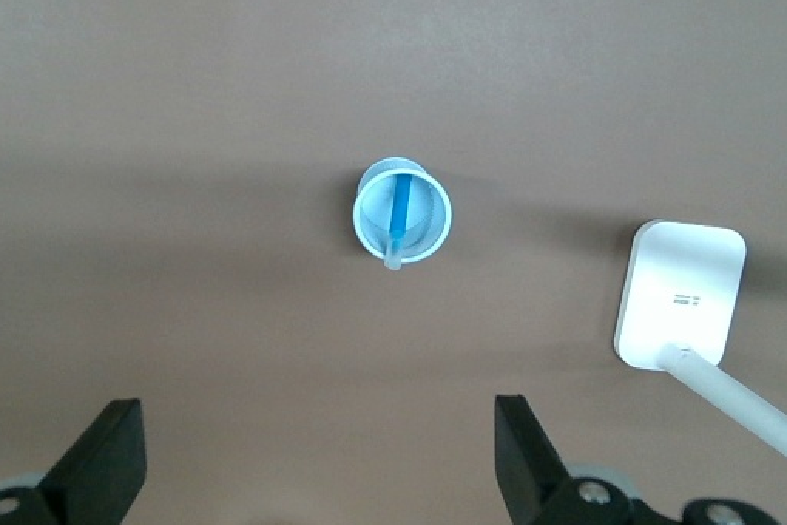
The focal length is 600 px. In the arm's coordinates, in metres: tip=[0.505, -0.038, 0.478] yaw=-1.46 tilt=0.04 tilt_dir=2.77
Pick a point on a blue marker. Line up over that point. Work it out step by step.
Blue marker: pixel (403, 181)
Spot straight below the gripper: (353, 179)
Error right in the image ~ 0.050 m
Error up in the image ~ 0.005 m
Image right, in the arm's axes = (cos(yaw), sin(yaw)) = (cos(-1.46), sin(-1.46)) = (0.111, -0.994)
Image up, in the arm's axes = (-sin(yaw), cos(yaw)) = (0.994, 0.111)
Move = error right * image right + error up * image up = 0.050 * (0.111, -0.994) + 0.005 * (0.994, 0.111) = (0.011, -0.049) m
New position = tip + move = (0.505, -0.038) + (0.011, -0.049) = (0.516, -0.087) m
Length of the move = sqrt(0.011**2 + (-0.049)**2) = 0.050 m
Lined up already (within 0.02 m)? 0.050 >= 0.02, so no
